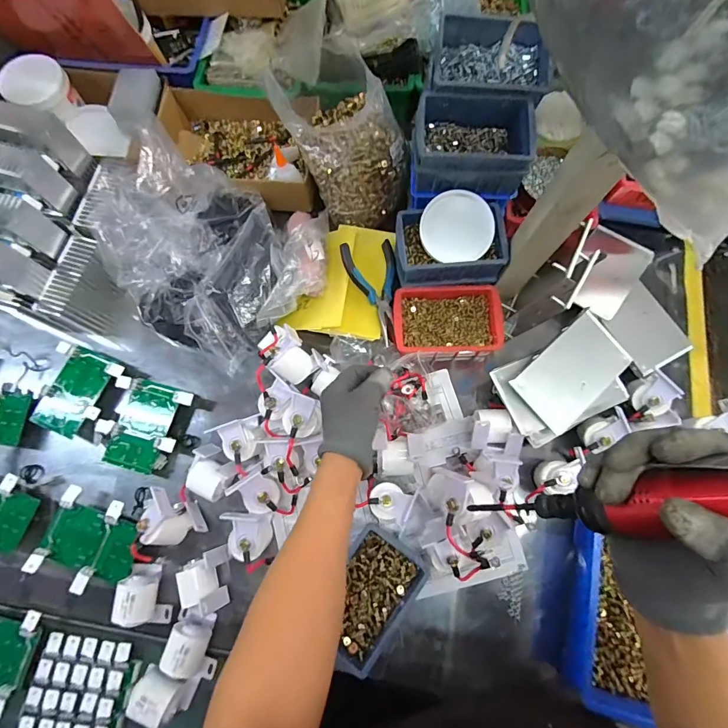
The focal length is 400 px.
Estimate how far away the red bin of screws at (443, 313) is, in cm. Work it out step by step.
Endpoints: (393, 320), (503, 317)
Actual size ~ 16.1 cm
Size in the image = sqrt((503 - 393)**2 + (320 - 317)**2) = 110 px
Distance = focal length * actual size / size in the image = 400 * 16.1 / 110 = 58.5 cm
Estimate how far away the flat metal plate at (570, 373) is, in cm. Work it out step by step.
Endpoints: (534, 412), (613, 338)
Actual size ~ 14.1 cm
Size in the image = sqrt((613 - 534)**2 + (412 - 338)**2) = 108 px
Distance = focal length * actual size / size in the image = 400 * 14.1 / 108 = 52.2 cm
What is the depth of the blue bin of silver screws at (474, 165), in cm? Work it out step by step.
Endpoints: (411, 144), (535, 144)
Actual size ~ 16.4 cm
Size in the image = 535 - 411 = 124 px
Distance = focal length * actual size / size in the image = 400 * 16.4 / 124 = 52.9 cm
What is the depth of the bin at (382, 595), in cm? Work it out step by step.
Endpoints: (408, 552), (336, 669)
Actual size ~ 16.8 cm
Size in the image = sqrt((408 - 336)**2 + (669 - 552)**2) = 137 px
Distance = focal length * actual size / size in the image = 400 * 16.8 / 137 = 49.1 cm
